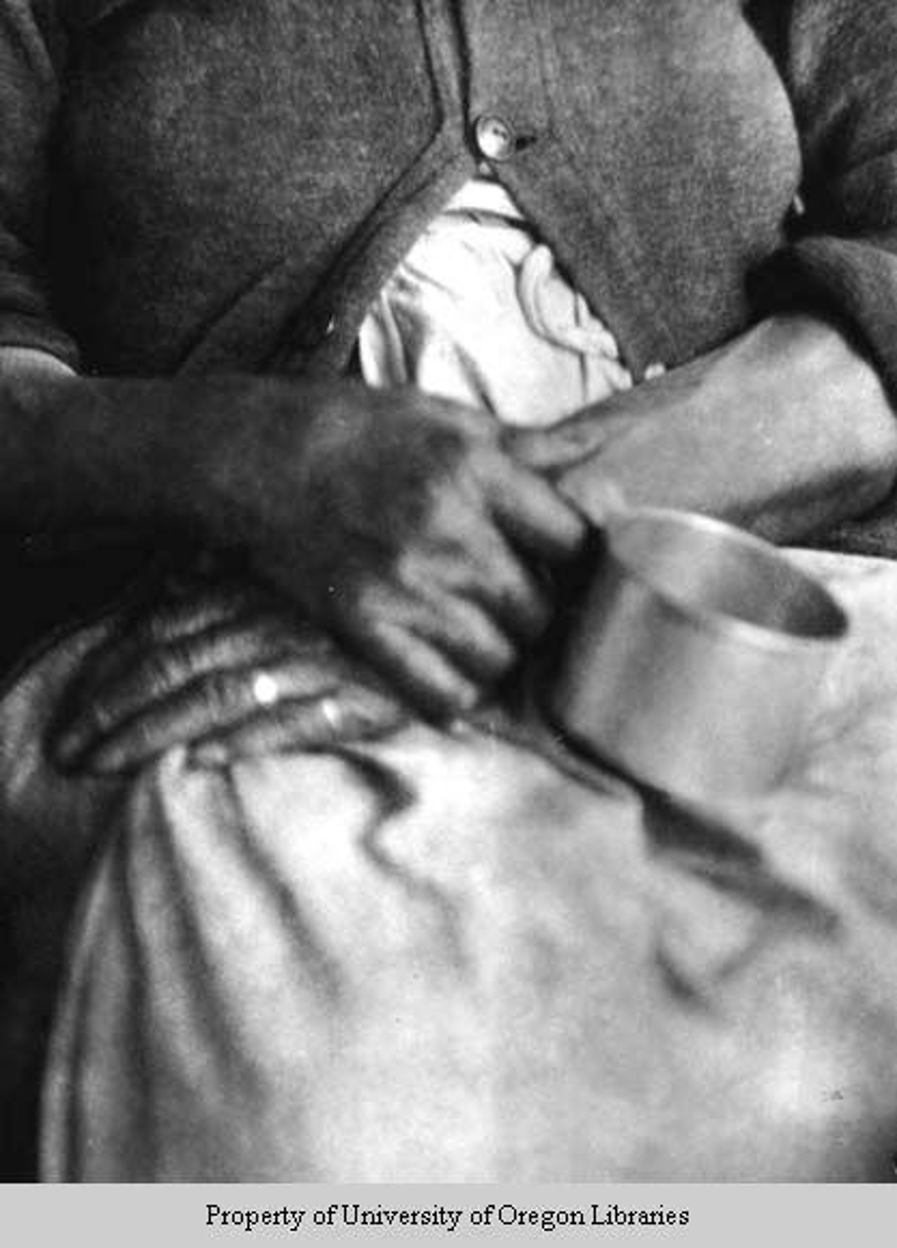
Side to side, the width of the tin cup located at (693, 657) is about 9.0 centimeters.
The span of the cup rim located at (719, 616) along its longest direction is 8.1 centimeters.
The depth of the tin cup located at (693, 657) is 67.7 centimeters.
